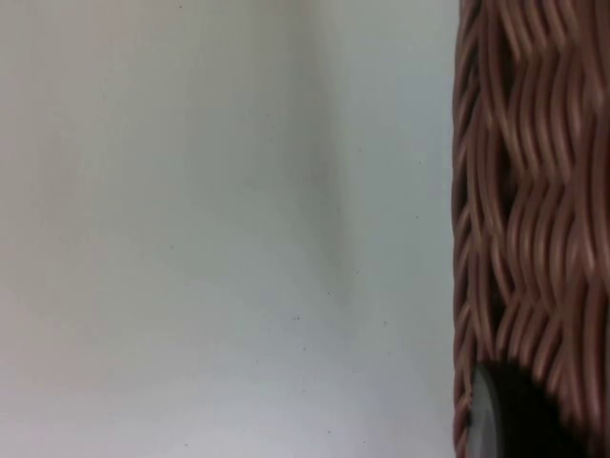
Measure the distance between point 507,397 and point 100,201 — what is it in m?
0.237

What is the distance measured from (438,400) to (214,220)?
19.5cm

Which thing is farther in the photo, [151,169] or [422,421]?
[422,421]

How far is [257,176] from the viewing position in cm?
34.1

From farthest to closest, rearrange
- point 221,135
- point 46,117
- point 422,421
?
point 422,421, point 221,135, point 46,117

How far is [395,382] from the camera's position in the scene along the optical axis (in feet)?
1.240

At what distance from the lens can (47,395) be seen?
28.5 cm

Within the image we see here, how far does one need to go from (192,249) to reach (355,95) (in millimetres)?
146

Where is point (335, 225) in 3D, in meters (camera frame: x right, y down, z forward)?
(0.016, -0.009, 0.363)

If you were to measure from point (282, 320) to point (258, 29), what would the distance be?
0.563 ft

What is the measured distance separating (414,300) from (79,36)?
0.251 m

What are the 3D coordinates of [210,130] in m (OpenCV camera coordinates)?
(-0.055, -0.061, 0.329)

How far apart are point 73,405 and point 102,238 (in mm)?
84

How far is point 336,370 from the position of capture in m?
0.359

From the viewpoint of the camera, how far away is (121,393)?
0.300 metres

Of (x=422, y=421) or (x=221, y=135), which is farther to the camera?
(x=422, y=421)

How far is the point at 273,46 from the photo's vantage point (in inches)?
13.74

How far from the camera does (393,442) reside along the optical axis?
375 millimetres

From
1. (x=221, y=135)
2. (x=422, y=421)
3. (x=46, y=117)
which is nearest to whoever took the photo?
(x=46, y=117)

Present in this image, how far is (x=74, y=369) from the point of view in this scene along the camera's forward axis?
0.954 feet

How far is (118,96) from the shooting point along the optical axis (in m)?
0.306

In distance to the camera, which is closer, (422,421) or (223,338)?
(223,338)

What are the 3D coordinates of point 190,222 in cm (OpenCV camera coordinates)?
(-6.5, -0.9, 32.1)
